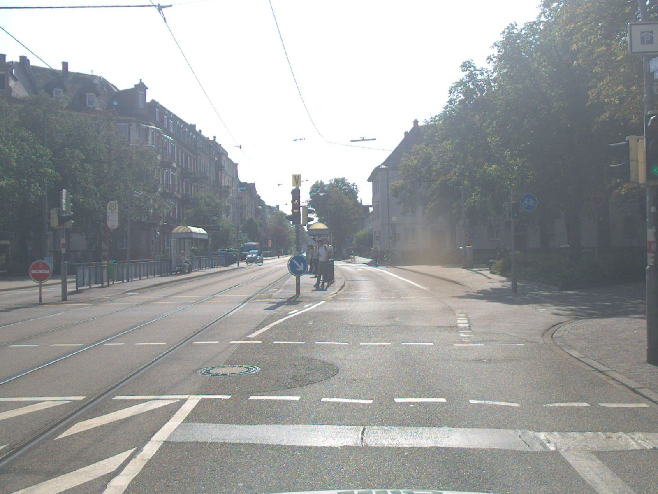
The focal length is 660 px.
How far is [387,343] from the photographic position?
10.6 metres

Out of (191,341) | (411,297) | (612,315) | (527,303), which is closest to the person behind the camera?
(191,341)

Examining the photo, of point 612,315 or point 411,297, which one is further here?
point 411,297

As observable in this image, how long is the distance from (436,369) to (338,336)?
11.9 ft

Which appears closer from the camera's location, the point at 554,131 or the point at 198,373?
the point at 198,373

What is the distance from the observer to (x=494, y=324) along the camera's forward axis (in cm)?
1331

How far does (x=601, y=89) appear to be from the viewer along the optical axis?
16.5 metres

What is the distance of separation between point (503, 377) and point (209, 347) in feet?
15.1

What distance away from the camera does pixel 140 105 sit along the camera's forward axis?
7450 centimetres

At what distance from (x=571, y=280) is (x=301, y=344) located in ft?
53.7

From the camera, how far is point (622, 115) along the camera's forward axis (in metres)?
17.9

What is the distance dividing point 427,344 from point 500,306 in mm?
7174

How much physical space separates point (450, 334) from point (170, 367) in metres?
5.30

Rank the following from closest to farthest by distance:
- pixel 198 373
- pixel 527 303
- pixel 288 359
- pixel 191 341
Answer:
pixel 198 373, pixel 288 359, pixel 191 341, pixel 527 303

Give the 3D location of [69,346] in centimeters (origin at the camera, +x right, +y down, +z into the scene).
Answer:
(-418, 153, 1091)

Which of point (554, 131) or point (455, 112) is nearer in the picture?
point (554, 131)

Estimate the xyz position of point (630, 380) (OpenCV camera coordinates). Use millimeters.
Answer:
(3499, 1481, 7579)

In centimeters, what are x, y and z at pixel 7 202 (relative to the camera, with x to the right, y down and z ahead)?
(-1960, -260, 4126)

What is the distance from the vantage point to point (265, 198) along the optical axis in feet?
69.8

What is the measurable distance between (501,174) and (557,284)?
5.53 m

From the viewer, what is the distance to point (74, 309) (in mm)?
18737

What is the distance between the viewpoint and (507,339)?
36.5 ft

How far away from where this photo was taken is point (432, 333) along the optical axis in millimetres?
11918
